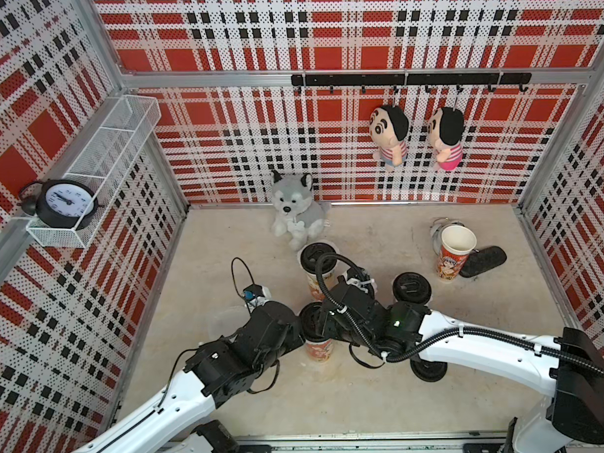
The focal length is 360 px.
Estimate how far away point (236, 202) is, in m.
1.289
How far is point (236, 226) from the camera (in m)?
1.194
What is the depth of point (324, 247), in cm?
89.7
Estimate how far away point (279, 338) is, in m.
0.592
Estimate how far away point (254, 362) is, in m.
0.562
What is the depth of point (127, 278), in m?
0.971
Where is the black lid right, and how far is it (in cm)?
(414, 284), 82.3 cm
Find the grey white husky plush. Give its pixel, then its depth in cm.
(300, 215), 105.0 cm
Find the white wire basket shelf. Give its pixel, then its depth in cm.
(82, 202), 67.6 cm
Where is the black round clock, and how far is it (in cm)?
(64, 204), 65.2 cm
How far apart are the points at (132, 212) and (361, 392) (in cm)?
76.9
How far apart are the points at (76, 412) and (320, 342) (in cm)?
54.5
